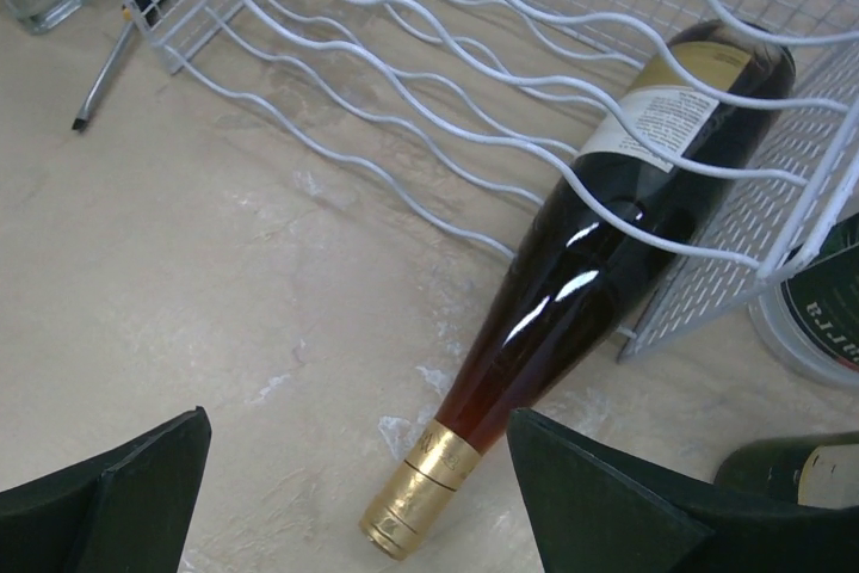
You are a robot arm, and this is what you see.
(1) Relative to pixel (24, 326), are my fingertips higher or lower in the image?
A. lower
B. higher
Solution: A
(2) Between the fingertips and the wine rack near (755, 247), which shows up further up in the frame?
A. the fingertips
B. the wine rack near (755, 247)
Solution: B
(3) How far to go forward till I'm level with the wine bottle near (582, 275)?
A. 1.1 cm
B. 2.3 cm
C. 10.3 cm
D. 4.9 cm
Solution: C
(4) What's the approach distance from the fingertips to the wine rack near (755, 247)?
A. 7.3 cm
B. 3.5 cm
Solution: A
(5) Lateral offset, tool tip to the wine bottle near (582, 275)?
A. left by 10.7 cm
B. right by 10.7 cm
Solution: B
